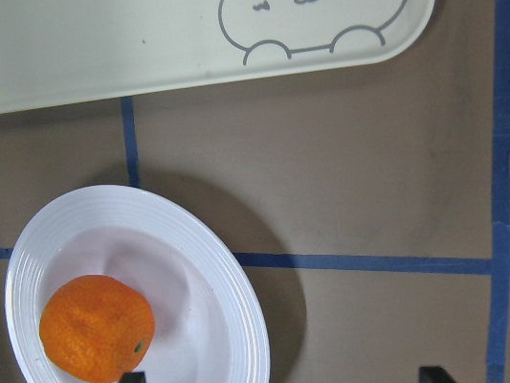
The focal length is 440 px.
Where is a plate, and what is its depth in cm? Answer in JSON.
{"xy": [205, 364], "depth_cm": 33.1}
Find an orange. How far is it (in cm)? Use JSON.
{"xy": [97, 326], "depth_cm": 27.8}
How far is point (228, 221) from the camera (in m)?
0.313
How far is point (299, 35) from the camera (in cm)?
27.0
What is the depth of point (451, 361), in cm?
28.0
